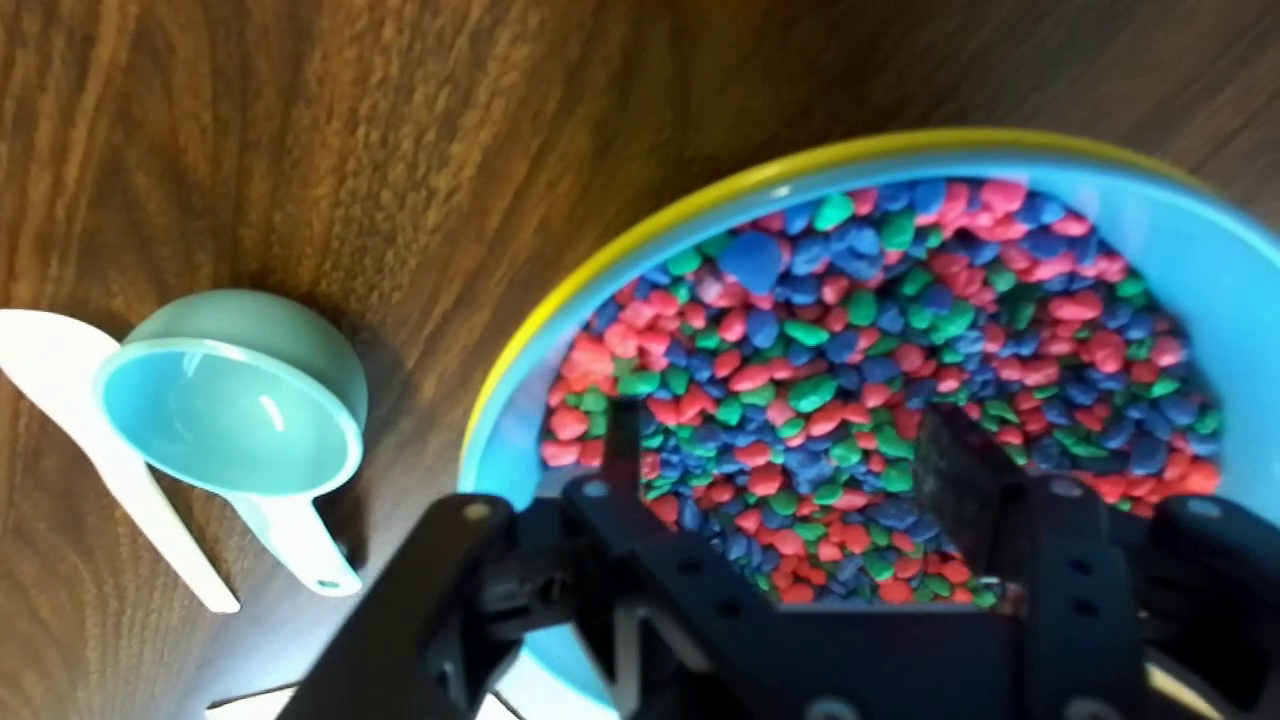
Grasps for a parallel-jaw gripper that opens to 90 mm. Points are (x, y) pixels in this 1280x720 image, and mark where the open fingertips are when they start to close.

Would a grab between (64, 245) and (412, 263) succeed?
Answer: No

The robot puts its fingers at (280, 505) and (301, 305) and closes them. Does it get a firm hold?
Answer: No

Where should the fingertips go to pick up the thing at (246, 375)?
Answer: [[88, 318], [399, 296]]

